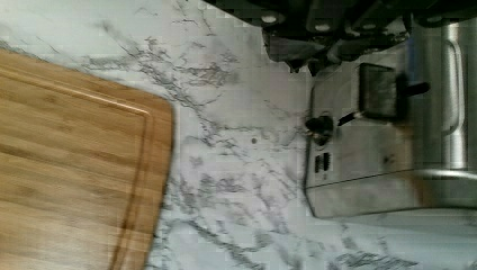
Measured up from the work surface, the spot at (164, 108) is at 19 mm.
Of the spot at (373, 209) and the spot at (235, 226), the spot at (373, 209) is higher.
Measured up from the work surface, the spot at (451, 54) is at 179 mm.
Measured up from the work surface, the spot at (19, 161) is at 19 mm.
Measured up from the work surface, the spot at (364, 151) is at 117 mm.
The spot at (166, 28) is 0 mm above the work surface.
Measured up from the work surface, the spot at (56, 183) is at 19 mm.
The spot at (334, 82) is 68 mm above the work surface.
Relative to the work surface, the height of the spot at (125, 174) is 18 mm.
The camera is 341 mm above the work surface.
